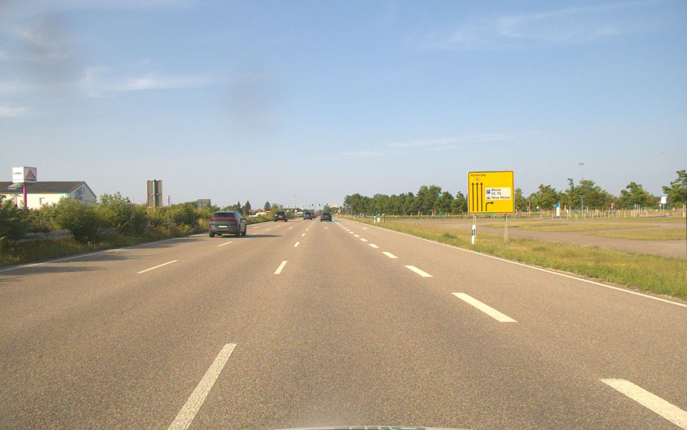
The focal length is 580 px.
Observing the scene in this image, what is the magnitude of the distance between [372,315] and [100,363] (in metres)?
4.04

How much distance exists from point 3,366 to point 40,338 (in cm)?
139

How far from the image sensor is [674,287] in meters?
11.3

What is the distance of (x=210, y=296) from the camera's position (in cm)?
1075

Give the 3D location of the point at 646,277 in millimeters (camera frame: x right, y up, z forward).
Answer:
(6660, -1405, 12961)

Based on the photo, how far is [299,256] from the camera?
21.1 m

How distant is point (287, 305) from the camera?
972 cm

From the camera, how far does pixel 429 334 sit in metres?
7.51

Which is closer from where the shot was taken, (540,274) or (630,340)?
(630,340)

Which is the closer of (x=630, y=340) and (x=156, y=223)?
(x=630, y=340)

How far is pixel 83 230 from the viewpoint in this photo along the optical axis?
23223 millimetres

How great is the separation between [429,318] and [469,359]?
7.83 feet

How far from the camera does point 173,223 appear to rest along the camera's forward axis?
128ft

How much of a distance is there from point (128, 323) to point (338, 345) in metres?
3.27

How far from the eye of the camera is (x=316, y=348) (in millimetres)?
6660

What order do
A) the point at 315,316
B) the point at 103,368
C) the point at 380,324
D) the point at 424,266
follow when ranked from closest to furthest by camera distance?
the point at 103,368, the point at 380,324, the point at 315,316, the point at 424,266

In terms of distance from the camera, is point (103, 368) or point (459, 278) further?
point (459, 278)

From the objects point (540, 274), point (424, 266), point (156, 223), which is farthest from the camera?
point (156, 223)

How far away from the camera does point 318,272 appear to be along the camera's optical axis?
15.3 metres

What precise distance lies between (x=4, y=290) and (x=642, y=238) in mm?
41177

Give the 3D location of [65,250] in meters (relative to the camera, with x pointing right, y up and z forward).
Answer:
(-9.91, -1.30, 20.16)

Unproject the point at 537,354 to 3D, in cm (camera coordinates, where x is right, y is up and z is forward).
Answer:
(209, -151, 642)

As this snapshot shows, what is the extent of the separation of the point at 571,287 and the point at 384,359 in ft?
25.4
